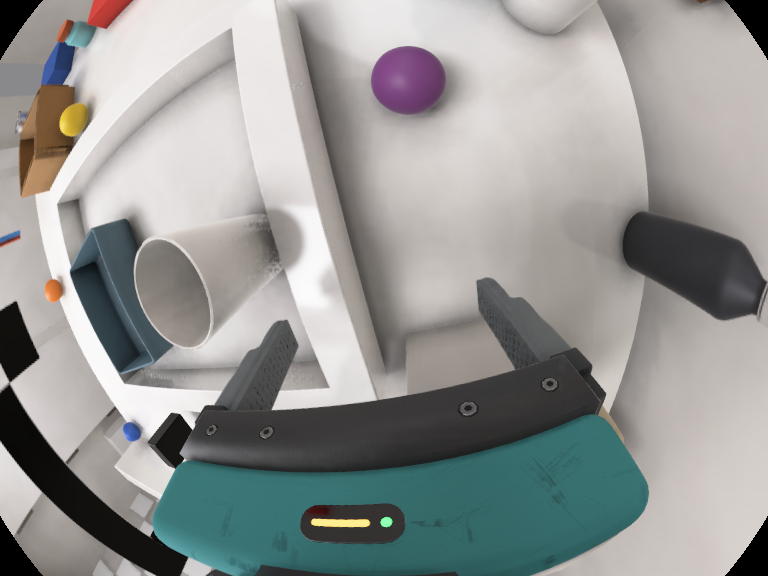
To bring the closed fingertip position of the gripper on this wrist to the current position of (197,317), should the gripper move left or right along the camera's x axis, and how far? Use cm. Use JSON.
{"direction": "left", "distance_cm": 13.0}

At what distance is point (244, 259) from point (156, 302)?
2.84 inches

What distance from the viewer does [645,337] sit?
0.901 feet

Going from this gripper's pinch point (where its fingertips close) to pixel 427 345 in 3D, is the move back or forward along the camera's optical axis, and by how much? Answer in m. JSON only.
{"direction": "forward", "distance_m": 0.083}

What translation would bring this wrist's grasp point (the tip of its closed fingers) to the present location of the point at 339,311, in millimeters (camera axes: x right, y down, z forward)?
(-31, 1, 42)

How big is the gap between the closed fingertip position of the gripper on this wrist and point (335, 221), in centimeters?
8.9

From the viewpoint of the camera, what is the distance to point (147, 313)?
0.409ft

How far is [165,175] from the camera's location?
0.673 ft

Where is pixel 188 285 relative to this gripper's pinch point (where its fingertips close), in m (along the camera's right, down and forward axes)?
(-0.146, -0.018, 0.013)

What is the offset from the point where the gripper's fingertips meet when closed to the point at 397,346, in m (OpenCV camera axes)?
(0.015, 0.044, 0.120)

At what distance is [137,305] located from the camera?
0.721 feet

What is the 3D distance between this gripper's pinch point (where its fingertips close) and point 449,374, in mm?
81

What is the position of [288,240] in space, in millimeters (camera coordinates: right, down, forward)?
(-66, -33, 177)

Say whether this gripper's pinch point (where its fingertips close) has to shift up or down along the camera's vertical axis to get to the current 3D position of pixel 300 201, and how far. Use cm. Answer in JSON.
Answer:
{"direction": "up", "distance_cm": 7.3}

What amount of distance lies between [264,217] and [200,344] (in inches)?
4.76

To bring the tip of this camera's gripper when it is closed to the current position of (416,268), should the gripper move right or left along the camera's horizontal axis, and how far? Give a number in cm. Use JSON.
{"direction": "right", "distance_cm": 3.0}

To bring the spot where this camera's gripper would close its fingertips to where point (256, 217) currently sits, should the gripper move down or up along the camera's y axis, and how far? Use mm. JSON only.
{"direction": "up", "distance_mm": 73}

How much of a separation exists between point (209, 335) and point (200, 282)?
80 millimetres

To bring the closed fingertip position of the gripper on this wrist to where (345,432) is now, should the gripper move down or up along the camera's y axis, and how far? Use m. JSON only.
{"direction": "down", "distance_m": 0.018}

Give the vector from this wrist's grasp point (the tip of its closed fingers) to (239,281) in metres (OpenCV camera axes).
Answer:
(-0.084, -0.020, -0.009)
